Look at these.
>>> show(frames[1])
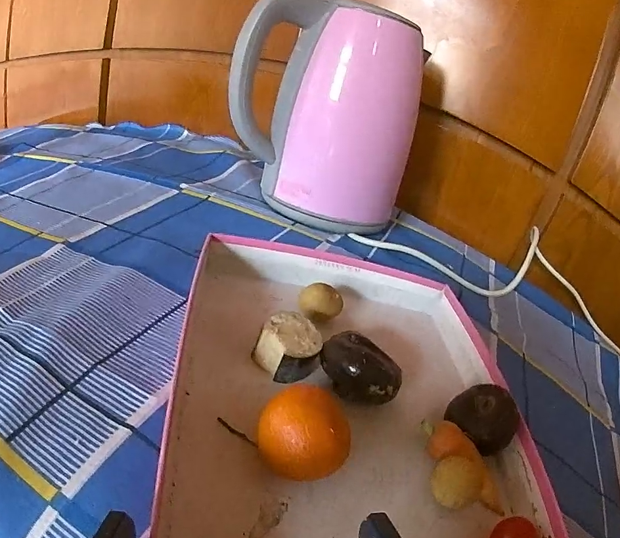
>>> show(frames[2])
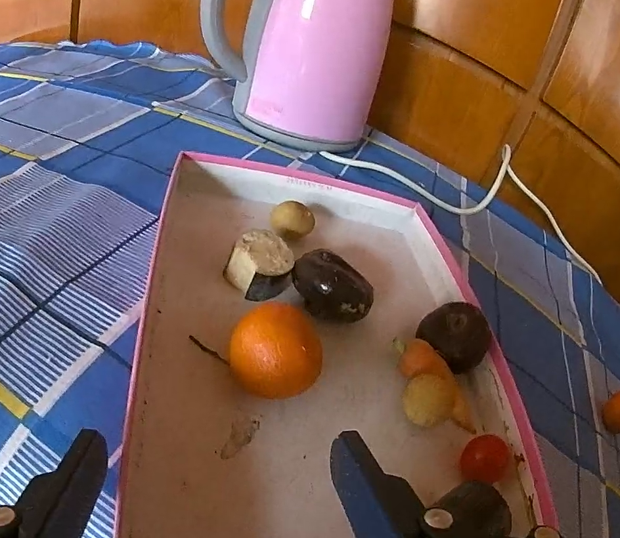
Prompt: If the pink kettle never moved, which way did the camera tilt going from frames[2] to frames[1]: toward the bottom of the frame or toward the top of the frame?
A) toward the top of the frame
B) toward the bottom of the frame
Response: A)

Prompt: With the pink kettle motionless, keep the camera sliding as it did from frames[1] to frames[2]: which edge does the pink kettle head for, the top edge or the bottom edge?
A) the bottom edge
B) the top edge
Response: B)

